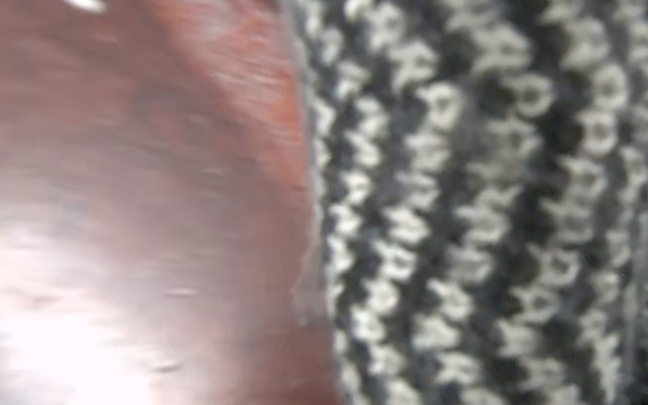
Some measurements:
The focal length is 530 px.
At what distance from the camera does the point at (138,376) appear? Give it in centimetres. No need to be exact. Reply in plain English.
The point at (138,376) is at a depth of 10 centimetres.
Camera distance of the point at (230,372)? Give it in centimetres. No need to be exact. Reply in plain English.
In camera coordinates, the point at (230,372) has a depth of 10 centimetres.
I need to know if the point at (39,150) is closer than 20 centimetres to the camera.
Yes.
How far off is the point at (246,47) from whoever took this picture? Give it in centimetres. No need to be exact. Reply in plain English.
Seen from the camera, the point at (246,47) lies at a depth of 10 centimetres.
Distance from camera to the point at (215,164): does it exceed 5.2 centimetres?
Yes.
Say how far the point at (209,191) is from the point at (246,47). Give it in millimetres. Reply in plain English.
The direct distance between the point at (209,191) and the point at (246,47) works out to 23 millimetres.
